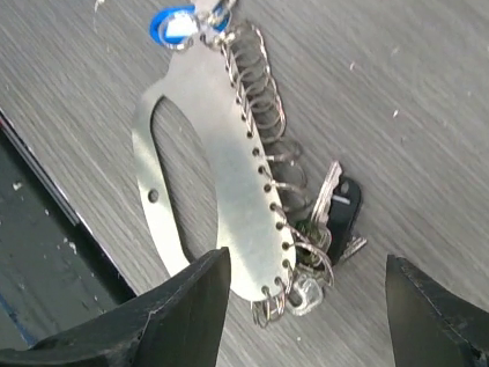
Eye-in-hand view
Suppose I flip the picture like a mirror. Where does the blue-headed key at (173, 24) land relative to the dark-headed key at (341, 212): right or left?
Right

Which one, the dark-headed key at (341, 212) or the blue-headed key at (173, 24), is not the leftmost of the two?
The dark-headed key

